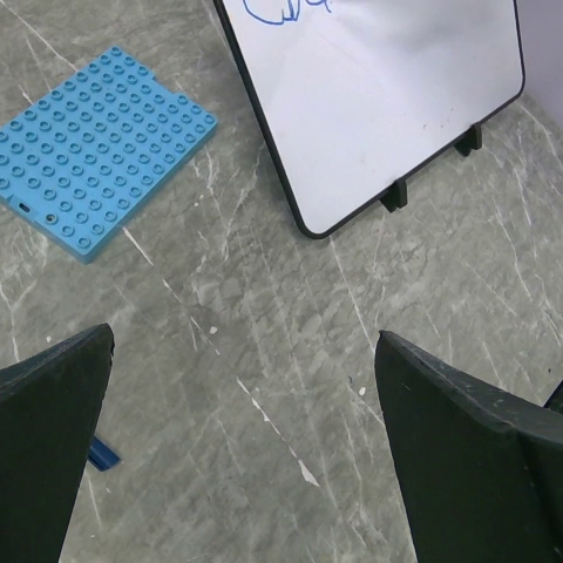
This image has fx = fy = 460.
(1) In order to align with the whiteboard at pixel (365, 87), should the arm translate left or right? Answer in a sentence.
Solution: To bring the tool in line with the whiteboard at pixel (365, 87), nudge it right.
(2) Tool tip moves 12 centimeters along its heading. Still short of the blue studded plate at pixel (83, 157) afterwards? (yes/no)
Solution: yes
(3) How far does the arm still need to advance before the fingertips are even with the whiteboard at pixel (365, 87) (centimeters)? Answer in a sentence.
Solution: The fingertips would come level with the whiteboard at pixel (365, 87) after a forward move of 33.5 centimeters.
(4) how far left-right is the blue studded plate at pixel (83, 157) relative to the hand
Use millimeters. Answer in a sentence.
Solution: The lateral offset of the blue studded plate at pixel (83, 157) from the gripper fingertips is 148 millimeters left.
